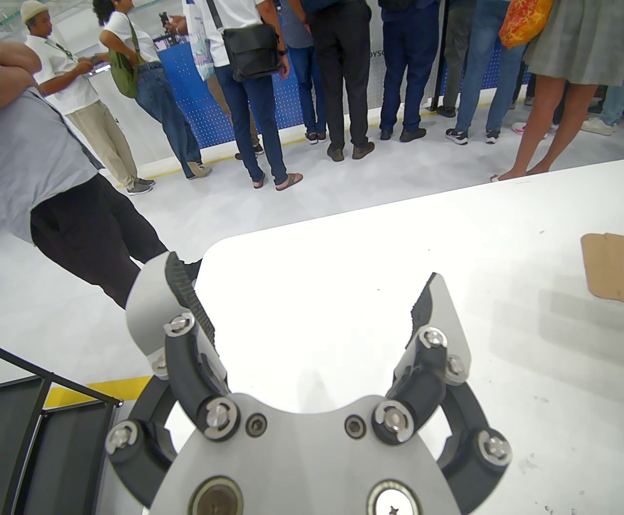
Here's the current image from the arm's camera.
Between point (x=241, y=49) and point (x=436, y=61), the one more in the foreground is point (x=241, y=49).
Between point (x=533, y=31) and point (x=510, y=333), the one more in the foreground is point (x=510, y=333).
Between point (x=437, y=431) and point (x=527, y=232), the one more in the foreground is point (x=437, y=431).
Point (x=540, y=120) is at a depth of 113cm.
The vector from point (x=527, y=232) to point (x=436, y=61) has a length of 289cm.
